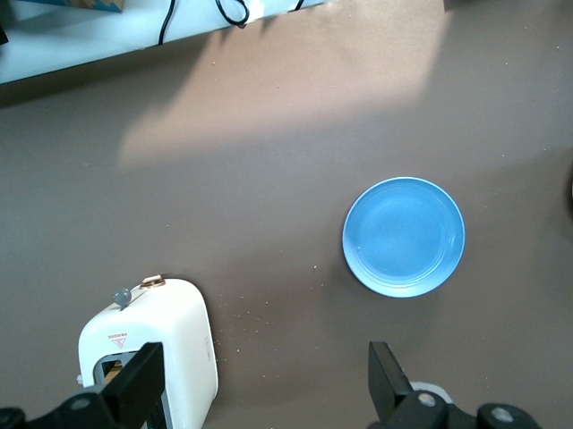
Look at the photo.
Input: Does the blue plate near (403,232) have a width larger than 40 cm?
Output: No
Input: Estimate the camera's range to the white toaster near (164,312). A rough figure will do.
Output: About 45 cm
